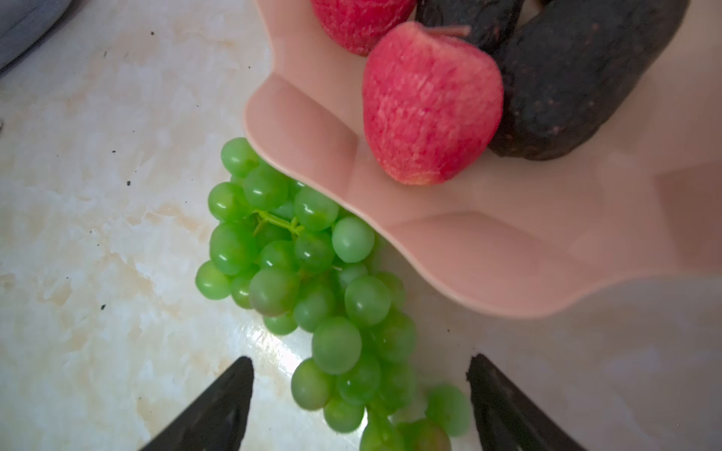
Looking at the frame, which way is the fruit bowl seen at (525, 233) from the avocado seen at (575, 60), up or down? -> Down
Would the gripper be moving away from the fruit bowl seen at (525, 233) if it traveled left? Answer yes or no. -> Yes
Does the gripper lie to the right of the avocado in the frame? Answer yes or no. -> No
